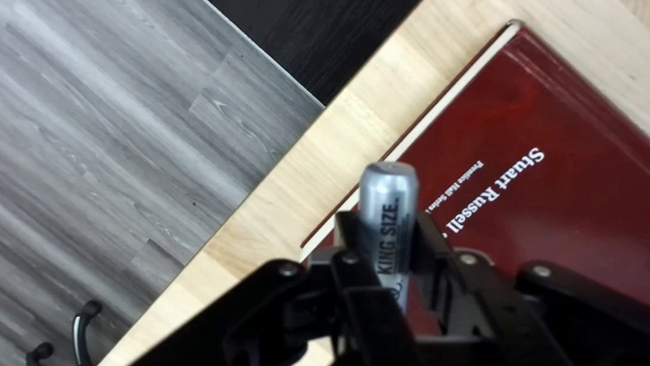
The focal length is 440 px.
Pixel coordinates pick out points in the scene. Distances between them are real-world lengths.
Please estimate how far the spot at pixel (51, 40) lies from the spot at pixel (122, 249). 0.7 m
Please estimate how far the spot at pixel (67, 70) lies from the spot at pixel (375, 251). 1.4 m
Please estimate how far the spot at pixel (200, 169) lies from the spot at pixel (73, 360). 1.1 m
Give me the depth of the spot at pixel (67, 70). 1.2 m
Please report the distance between the lens and the spot at pixel (258, 117). 1.2 m
For this image, determine the depth of the spot at pixel (51, 40). 1.2 m
Range to the spot at pixel (200, 169)? 1.3 m
Which is closer to where the photo was taken from, the spot at pixel (122, 249) or the spot at pixel (73, 360)? The spot at pixel (122, 249)
